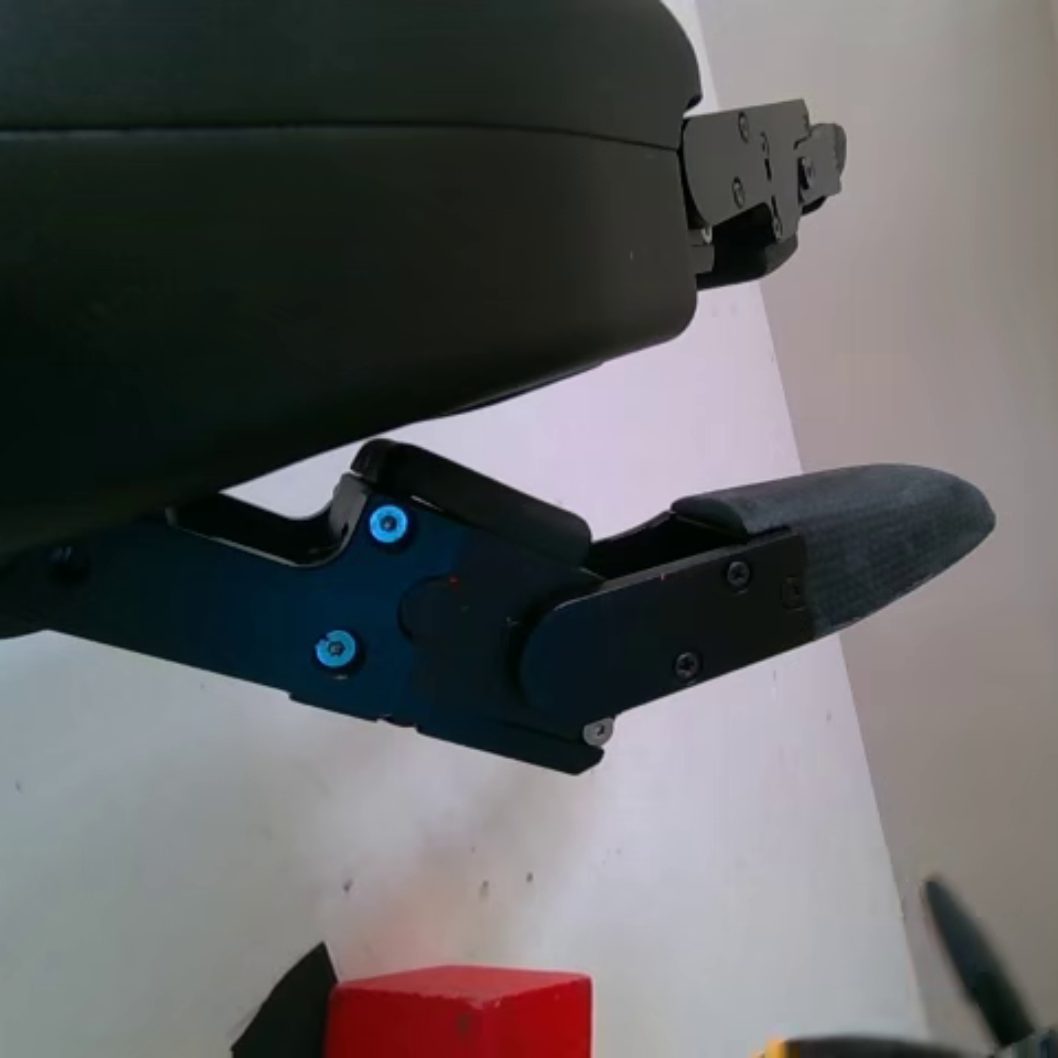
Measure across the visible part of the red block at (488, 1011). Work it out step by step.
True size ~ 5.7 cm
Edge pixels: (329, 1011), (589, 1011)
Apparent size = 589 - 329 = 260 px
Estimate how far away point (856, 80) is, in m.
0.418
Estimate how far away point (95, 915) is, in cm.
14.5
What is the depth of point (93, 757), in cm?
14.7
